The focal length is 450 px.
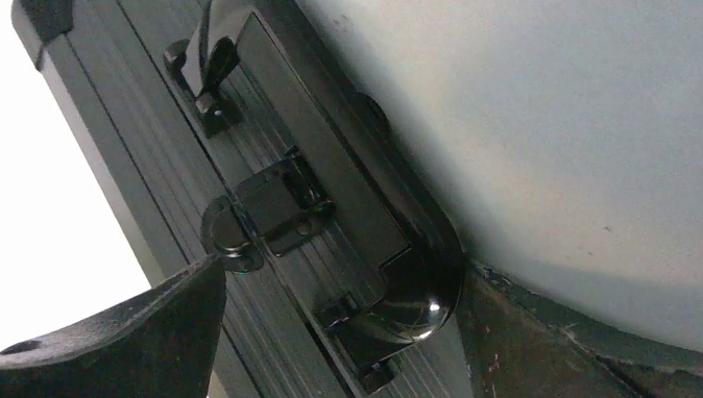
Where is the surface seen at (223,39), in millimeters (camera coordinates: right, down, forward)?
(-44, -56, 156)

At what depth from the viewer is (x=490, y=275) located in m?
0.122

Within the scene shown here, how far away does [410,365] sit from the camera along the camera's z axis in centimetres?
17.4

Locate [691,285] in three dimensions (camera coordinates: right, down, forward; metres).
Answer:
(0.051, 0.013, 0.067)

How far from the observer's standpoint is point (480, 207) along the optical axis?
0.377 feet

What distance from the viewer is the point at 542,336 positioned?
8.4cm

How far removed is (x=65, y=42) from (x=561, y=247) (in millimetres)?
225

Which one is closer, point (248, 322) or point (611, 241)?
point (611, 241)

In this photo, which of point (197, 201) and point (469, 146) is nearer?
point (469, 146)

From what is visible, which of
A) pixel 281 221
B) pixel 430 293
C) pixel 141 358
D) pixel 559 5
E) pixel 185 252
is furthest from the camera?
pixel 185 252

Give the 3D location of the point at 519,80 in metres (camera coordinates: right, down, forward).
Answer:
(0.028, -0.020, 0.077)

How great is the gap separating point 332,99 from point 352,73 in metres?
0.017

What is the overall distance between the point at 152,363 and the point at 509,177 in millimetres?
83

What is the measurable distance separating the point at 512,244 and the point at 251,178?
0.306 ft

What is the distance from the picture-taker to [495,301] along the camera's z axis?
10.8 centimetres

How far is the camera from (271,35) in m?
0.140

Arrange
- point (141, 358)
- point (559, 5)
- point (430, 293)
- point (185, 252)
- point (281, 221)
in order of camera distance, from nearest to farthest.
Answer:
point (559, 5), point (141, 358), point (430, 293), point (281, 221), point (185, 252)

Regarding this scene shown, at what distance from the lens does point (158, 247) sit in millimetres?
182

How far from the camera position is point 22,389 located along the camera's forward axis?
2.06 inches

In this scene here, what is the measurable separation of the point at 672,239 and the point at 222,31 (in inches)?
5.62

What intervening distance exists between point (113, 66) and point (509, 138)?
0.189 metres

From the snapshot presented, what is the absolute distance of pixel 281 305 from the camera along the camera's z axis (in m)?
0.178

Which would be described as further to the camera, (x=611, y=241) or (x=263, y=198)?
(x=263, y=198)
